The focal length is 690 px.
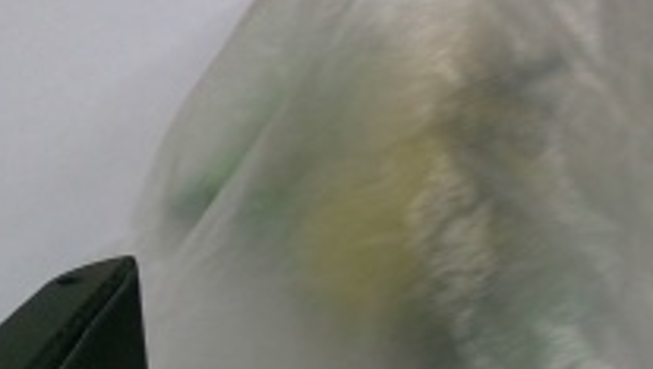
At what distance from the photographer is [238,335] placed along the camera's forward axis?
22.9 cm

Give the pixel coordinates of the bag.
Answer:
(455, 234)

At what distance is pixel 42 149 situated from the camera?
10.61 inches

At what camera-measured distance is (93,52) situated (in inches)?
11.87

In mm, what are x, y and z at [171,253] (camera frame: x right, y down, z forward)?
(-56, 25, 248)

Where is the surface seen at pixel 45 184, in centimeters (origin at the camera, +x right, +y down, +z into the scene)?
(-10.6, 0.0, 26.0)

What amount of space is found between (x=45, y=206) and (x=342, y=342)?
12.1 cm

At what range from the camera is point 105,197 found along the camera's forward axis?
260mm

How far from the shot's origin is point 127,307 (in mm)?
91

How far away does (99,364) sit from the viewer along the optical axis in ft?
0.269

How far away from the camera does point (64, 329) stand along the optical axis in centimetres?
7.7

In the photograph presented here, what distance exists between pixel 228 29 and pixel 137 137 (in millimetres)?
73

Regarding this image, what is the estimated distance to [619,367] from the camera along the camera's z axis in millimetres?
231

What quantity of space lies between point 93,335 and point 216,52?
242mm
